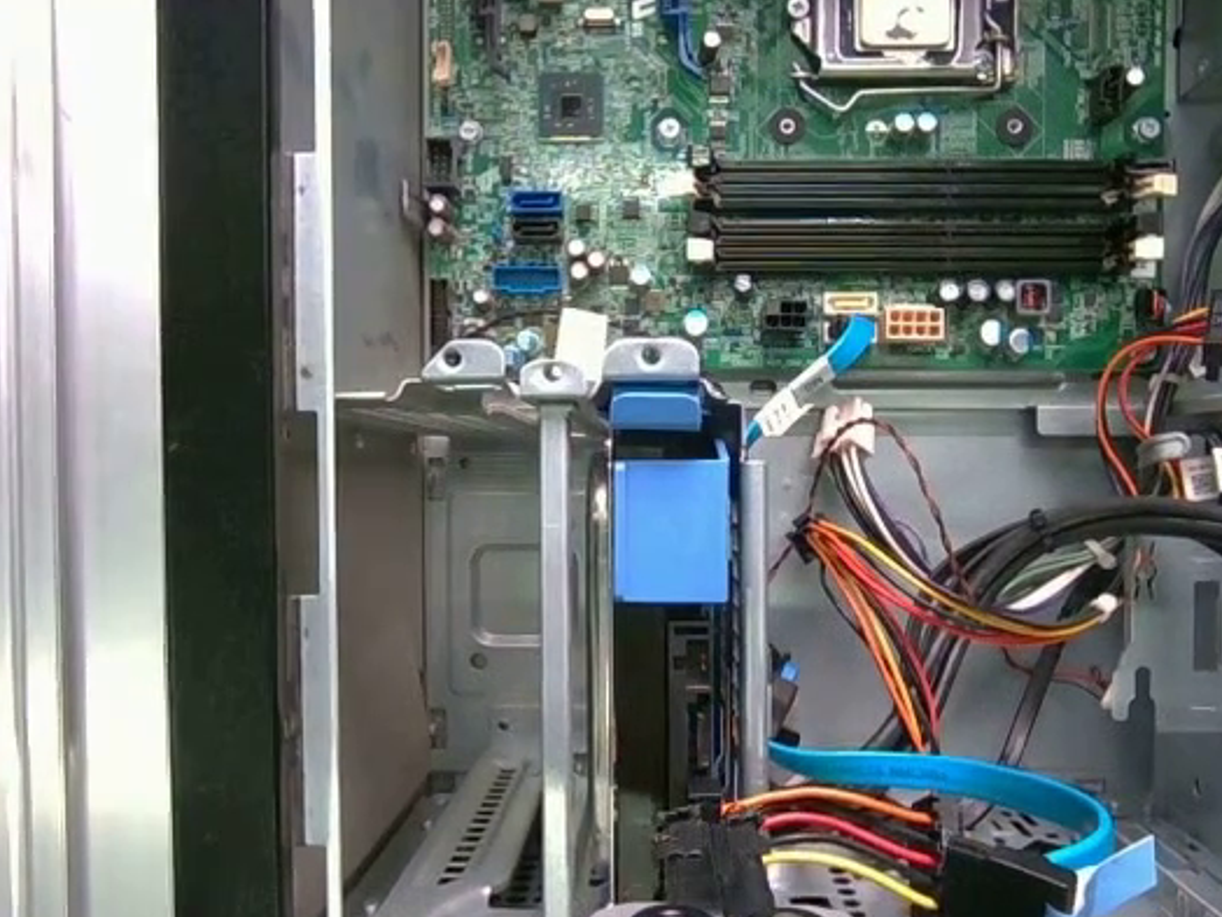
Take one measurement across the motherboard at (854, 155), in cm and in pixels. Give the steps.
Real size: about 24.6 cm
Edge pixels: (427, 155), (1162, 155)
Size in pixels = 1162 - 427 = 735 px
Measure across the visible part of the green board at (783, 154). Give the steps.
Real size: about 23.5 cm
Edge pixels: (462, 154), (1160, 154)
Size in pixels = 1160 - 462 = 698 px
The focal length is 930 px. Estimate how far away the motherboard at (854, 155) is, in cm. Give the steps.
Depth = focal length * real size / size in pixels = 930 * 24.6 / 735 = 31.1 cm
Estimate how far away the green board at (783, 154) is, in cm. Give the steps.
Depth = focal length * real size / size in pixels = 930 * 23.5 / 698 = 31.3 cm
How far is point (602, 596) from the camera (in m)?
0.179
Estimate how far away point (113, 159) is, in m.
0.330
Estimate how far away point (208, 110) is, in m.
0.153
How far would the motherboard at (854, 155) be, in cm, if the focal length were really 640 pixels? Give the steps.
Depth = focal length * real size / size in pixels = 640 * 24.6 / 735 = 21.4 cm
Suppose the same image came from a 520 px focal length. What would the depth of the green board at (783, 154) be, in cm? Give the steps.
Depth = focal length * real size / size in pixels = 520 * 23.5 / 698 = 17.5 cm
